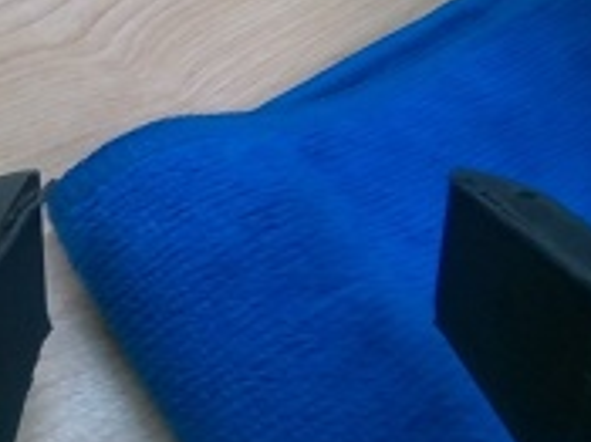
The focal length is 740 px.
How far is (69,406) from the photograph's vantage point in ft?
0.404

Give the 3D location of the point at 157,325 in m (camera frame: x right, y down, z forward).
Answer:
(-0.023, 0.017, 0.121)

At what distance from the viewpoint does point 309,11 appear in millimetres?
184

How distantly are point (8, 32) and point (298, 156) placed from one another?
7.3 centimetres

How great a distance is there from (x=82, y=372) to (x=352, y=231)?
0.175 feet

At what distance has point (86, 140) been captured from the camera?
0.148 metres

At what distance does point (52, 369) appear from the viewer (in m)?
0.125

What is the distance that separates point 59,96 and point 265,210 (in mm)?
56

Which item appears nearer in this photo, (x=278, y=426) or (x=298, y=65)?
(x=278, y=426)

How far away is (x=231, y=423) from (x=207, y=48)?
8.9 cm

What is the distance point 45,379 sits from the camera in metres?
0.124

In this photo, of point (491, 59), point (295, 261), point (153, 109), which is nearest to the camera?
point (295, 261)

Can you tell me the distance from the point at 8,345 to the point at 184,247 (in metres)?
0.050

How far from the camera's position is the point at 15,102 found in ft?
0.480

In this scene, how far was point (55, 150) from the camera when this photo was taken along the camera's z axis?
0.473ft

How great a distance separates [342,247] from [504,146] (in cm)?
6.6

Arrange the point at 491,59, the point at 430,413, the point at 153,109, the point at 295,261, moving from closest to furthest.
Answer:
the point at 430,413 → the point at 295,261 → the point at 153,109 → the point at 491,59

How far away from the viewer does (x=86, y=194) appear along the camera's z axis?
0.402 ft

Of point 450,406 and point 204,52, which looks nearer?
point 450,406

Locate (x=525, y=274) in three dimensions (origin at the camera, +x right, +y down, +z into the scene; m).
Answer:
(0.025, 0.006, 0.086)

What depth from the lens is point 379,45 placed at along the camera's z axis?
180 mm

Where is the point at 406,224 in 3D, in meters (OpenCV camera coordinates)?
(0.020, 0.000, 0.146)

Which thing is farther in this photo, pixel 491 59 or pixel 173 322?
pixel 491 59
